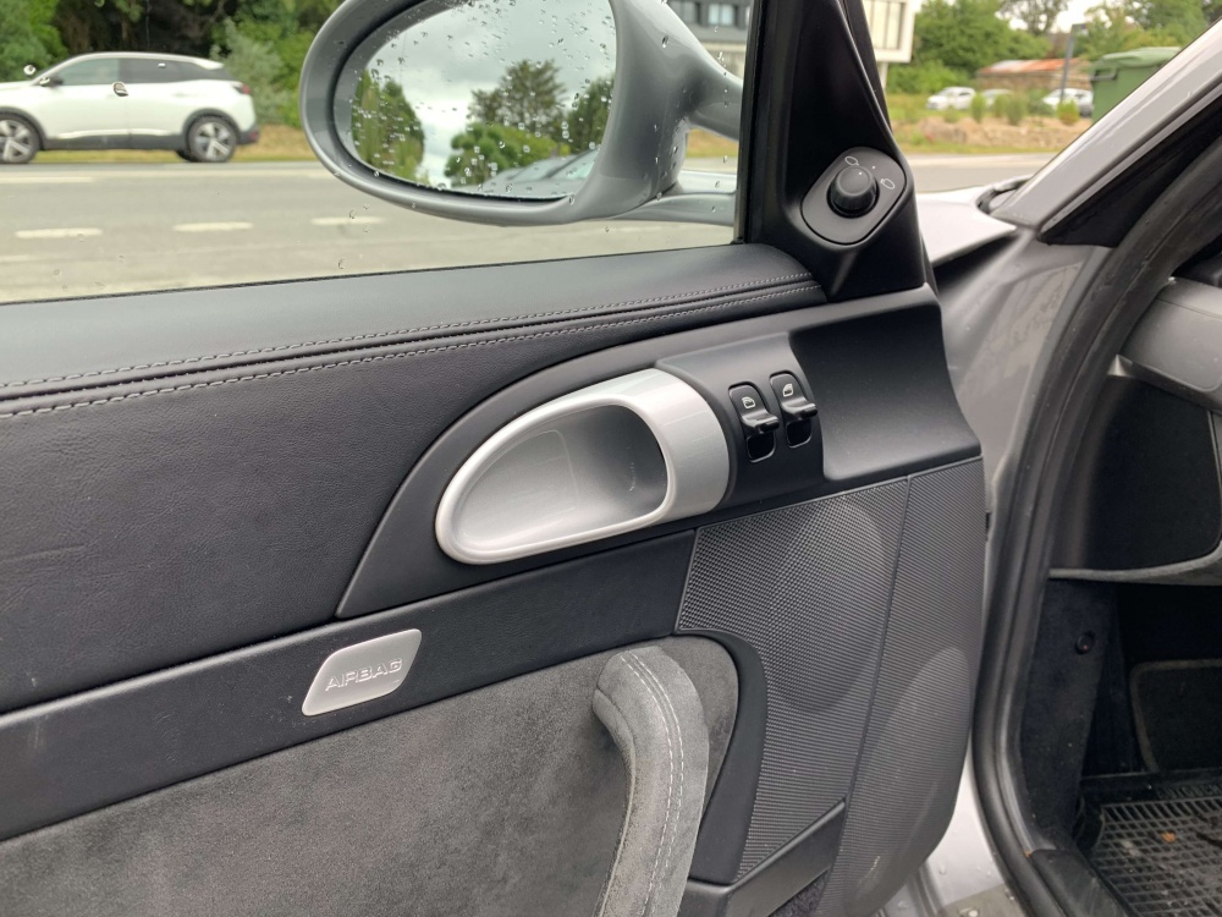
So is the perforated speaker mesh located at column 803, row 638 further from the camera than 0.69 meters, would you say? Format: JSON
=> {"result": true}
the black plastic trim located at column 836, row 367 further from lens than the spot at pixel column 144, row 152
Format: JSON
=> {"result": true}
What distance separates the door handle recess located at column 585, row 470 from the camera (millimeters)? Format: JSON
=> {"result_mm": 805}
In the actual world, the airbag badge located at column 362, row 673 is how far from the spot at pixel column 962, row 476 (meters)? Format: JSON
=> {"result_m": 0.445}
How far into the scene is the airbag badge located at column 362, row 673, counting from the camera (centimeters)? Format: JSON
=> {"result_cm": 72.6}
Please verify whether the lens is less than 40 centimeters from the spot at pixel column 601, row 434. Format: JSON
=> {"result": false}
